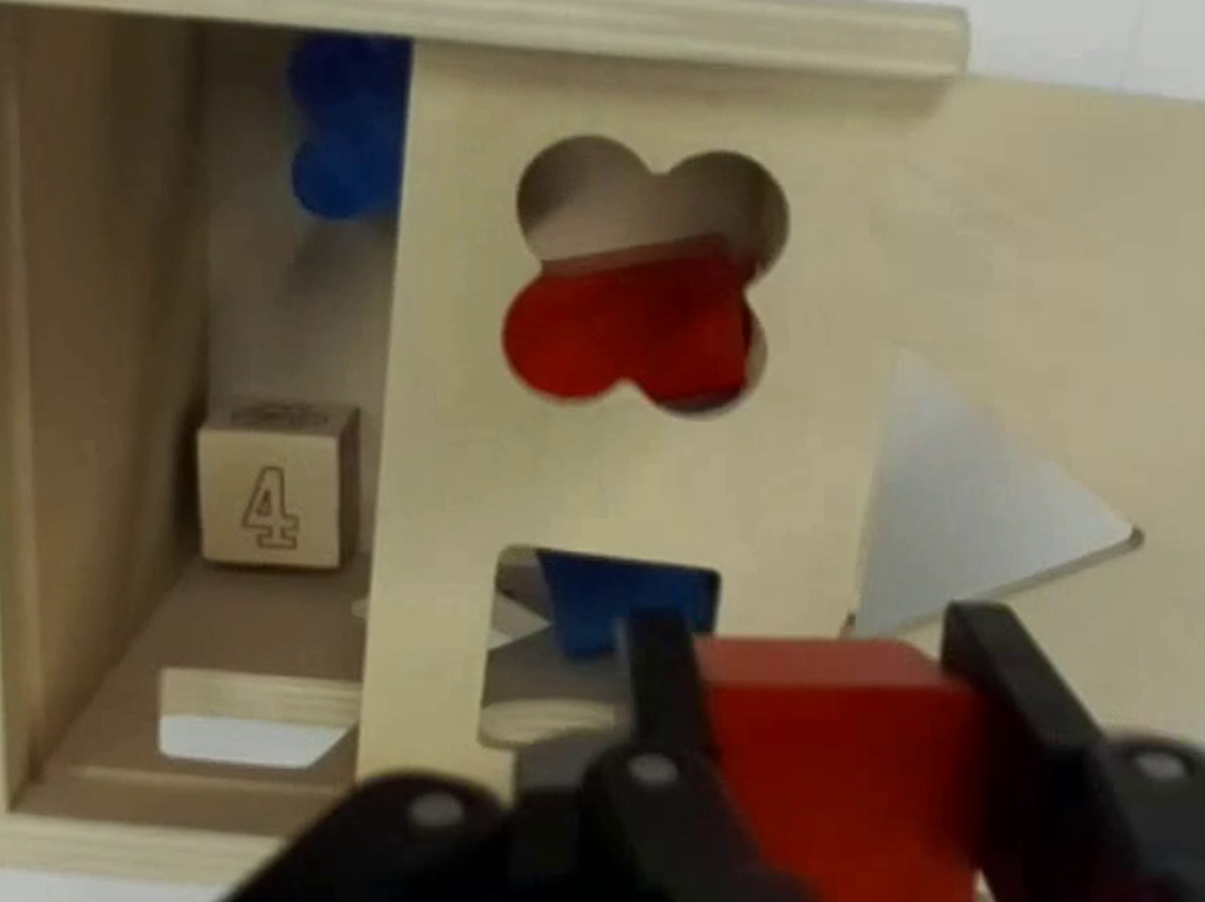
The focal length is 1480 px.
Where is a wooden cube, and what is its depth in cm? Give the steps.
Position in the image: (275, 483)
Edges: (274, 568), (280, 402)
Apparent size = sqrt((280 - 274)^2 + (568 - 402)^2) = 166 px
True size: about 3.7 cm
Distance = focal length * true size / apparent size = 1480 * 3.7 / 166 = 33.0 cm
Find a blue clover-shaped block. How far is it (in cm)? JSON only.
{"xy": [346, 120], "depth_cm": 28.1}
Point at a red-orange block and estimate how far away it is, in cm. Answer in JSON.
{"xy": [846, 798], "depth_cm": 15.3}
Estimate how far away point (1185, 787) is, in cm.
12.4
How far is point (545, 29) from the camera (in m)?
0.191
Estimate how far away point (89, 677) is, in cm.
26.4
